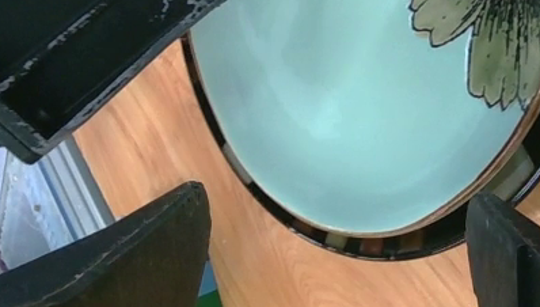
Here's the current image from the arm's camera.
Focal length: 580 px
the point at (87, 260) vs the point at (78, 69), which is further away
the point at (78, 69)
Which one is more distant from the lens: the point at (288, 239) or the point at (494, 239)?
the point at (288, 239)
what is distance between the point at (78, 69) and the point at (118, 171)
around 27.7 centimeters
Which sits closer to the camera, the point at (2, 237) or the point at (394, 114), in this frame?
the point at (394, 114)
